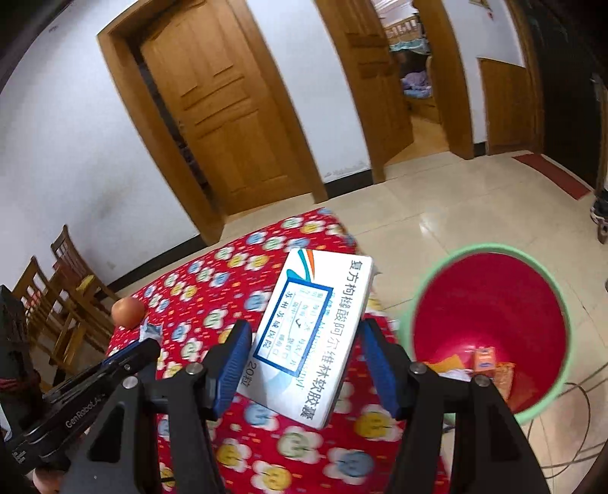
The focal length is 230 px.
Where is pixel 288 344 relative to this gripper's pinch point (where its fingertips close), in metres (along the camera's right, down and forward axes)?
(-0.008, 0.001, -0.024)

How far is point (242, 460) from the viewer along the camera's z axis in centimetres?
16.3

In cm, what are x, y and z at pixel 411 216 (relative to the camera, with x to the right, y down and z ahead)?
(59.8, -26.5, 118.8)

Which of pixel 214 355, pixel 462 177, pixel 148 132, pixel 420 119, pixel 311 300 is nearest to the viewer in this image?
pixel 214 355

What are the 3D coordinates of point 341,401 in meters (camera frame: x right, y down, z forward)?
(0.034, 0.127, 0.186)

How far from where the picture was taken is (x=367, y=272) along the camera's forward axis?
109mm

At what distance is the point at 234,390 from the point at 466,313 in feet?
1.303

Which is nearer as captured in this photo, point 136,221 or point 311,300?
point 311,300

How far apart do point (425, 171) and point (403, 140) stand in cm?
57.8

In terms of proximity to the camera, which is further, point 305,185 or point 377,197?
point 305,185

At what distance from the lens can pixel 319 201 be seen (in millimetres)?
1605

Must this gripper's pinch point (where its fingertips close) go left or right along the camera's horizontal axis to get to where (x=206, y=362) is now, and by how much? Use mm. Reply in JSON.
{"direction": "left", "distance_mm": 40}

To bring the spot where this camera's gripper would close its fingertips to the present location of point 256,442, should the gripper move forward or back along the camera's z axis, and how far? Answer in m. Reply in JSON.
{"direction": "forward", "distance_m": 0.047}

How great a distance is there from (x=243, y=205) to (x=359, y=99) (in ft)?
4.077

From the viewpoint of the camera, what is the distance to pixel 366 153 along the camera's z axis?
1.396 metres

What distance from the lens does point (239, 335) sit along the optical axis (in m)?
0.100

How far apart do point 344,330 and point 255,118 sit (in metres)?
1.672

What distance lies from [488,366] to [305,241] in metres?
0.416

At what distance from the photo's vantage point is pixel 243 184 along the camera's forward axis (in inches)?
68.74

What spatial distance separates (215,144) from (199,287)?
5.086 ft

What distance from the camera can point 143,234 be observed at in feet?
5.139

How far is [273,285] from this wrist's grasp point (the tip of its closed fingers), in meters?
0.206

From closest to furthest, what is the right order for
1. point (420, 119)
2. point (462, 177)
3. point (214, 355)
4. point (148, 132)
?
point (214, 355)
point (148, 132)
point (462, 177)
point (420, 119)

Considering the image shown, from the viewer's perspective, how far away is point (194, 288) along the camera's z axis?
39.5 cm

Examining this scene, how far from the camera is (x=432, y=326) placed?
1.044ft

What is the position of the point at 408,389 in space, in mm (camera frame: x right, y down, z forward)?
(36, 44, 67)
